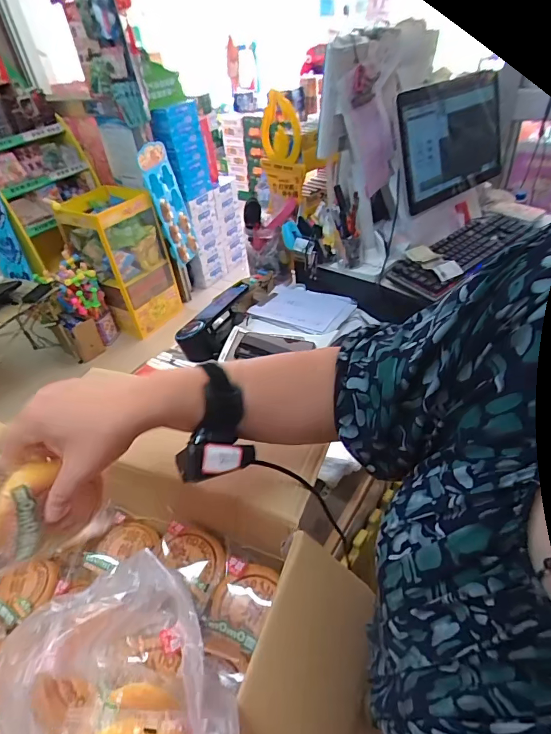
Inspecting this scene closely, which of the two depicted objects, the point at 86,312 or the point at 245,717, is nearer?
the point at 245,717

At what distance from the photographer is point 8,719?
0.291 meters

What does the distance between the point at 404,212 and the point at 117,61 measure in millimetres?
1836

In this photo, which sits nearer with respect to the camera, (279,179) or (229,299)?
(229,299)

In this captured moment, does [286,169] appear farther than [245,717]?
Yes

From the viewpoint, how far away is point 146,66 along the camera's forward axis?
7.526ft

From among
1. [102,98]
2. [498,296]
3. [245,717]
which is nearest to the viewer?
[498,296]

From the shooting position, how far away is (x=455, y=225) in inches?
43.03

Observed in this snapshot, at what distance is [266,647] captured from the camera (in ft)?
1.205

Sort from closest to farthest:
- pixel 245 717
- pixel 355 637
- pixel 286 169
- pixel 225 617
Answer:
pixel 245 717
pixel 355 637
pixel 225 617
pixel 286 169

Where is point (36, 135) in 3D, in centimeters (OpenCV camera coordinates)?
(-132.3, -127.9, 235.2)

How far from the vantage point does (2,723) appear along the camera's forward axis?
291 mm

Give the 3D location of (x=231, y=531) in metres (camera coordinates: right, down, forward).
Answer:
(-0.057, 0.211, 0.545)

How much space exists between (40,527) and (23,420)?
0.099 m

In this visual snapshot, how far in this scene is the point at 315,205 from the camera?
1196mm

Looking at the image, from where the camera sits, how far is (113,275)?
2.567 meters

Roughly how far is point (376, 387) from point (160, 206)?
2.576 meters

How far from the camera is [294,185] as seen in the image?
115.7 centimetres

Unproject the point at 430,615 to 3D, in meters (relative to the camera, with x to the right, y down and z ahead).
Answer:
(0.100, 0.160, 0.274)

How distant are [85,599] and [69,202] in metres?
2.482

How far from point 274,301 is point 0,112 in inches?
82.28

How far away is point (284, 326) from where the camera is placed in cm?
101.1

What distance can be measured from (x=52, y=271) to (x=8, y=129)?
745 mm
